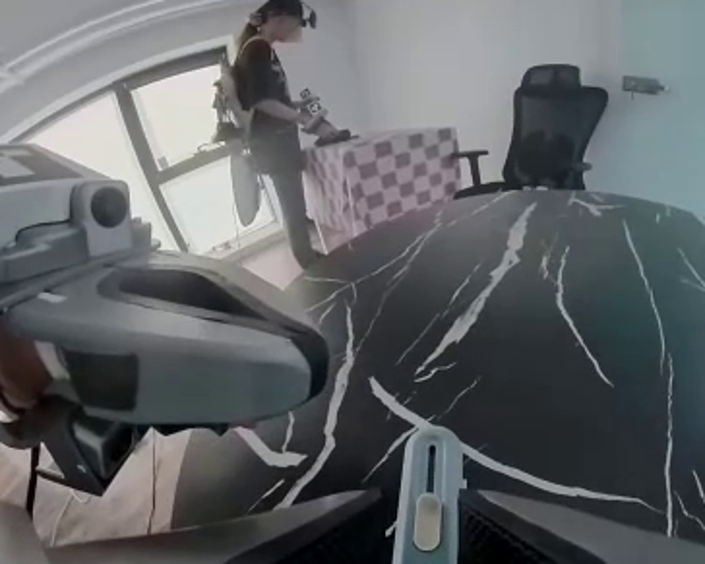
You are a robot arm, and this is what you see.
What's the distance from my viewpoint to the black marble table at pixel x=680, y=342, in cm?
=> Maybe 12.9 cm.
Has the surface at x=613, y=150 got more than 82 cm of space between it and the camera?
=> Yes
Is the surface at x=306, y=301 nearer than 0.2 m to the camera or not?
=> No
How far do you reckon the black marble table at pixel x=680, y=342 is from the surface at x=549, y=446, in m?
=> ~0.151 m
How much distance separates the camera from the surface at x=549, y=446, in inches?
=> About 4.5 in.
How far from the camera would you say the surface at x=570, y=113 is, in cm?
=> It's 116.1 cm away.
